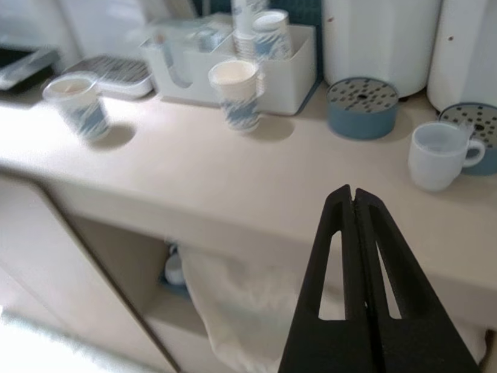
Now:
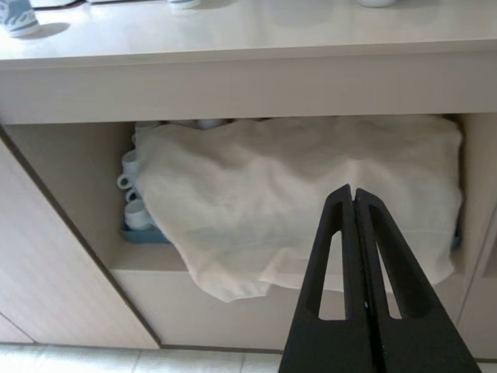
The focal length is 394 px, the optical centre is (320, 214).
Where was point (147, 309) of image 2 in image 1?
[171, 348]
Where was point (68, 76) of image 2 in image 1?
[120, 201]
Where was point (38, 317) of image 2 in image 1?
[81, 324]
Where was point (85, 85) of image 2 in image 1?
[134, 210]
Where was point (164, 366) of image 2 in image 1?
out of view
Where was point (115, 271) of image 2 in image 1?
[147, 318]
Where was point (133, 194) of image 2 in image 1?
[176, 250]
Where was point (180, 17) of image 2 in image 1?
[234, 149]
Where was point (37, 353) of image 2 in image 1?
[77, 345]
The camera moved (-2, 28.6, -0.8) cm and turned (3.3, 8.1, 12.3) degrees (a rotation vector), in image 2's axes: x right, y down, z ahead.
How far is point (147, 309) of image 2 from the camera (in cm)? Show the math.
Same point in image 1: (171, 348)
Lens distortion: small
Corrected for the turn = (171, 348) rotated by (-3.3, -8.1, -12.3) degrees = (137, 421)
Parallax in y = 421 - 309 = 112 px
Pixels from centre = 421 - 214 = 207 px
Depth = (focal length * move down - pixels from centre * move ahead) / parallax = (394 * 28.6 - 207 * (-0.8)) / 112 = (11268.4 - (-165.6)) / 112 = 11434 / 112 = 102.1 cm
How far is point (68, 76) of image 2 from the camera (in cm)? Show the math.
Same point in image 1: (120, 201)
Lens distortion: small
Corrected for the turn = (120, 201) rotated by (-3.3, -8.1, -12.3) degrees = (48, 277)
Parallax in y = 277 - 76 = 201 px
Pixels from centre = 277 - 214 = 63 px
Depth = (focal length * move down - pixels from centre * move ahead) / parallax = (394 * 28.6 - 63 * (-0.8)) / 201 = (11268.4 - (-50.4)) / 201 = 11318.8 / 201 = 56.3 cm
